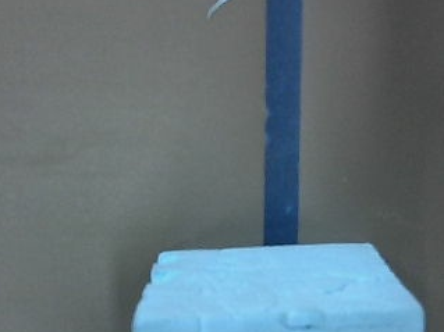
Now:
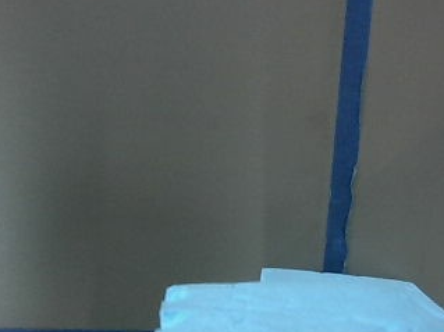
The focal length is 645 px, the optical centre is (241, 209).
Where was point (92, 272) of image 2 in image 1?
out of view
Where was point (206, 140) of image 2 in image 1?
out of view
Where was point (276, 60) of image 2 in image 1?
out of view
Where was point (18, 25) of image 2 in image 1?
out of view
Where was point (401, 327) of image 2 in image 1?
moved
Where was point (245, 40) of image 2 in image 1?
out of view
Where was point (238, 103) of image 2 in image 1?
out of view
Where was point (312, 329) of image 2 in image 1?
moved
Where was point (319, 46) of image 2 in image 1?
out of view
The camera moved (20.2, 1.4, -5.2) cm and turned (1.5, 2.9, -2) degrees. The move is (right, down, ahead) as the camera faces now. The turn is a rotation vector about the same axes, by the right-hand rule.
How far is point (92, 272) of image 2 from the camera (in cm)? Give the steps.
In image 1: out of view, so can't triangulate
Depth ≈ 25.1 cm
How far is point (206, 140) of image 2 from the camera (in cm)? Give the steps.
In image 1: out of view, so can't triangulate
Depth ≈ 24.5 cm
